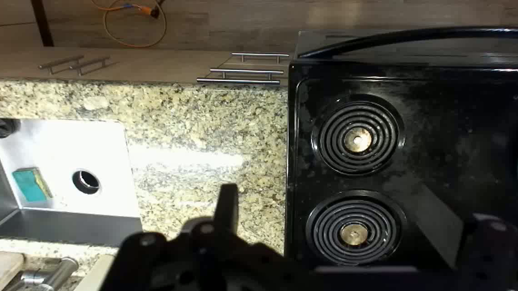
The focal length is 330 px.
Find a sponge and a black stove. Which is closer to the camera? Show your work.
Sponge: pixel (32, 184), depth: about 105.3 cm
Black stove: pixel (413, 119), depth: about 67.3 cm
Comparison: 67.3 < 105.3
Closer: black stove
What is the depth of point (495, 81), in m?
0.622
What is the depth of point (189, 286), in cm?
11.4
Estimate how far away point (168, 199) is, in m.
0.869
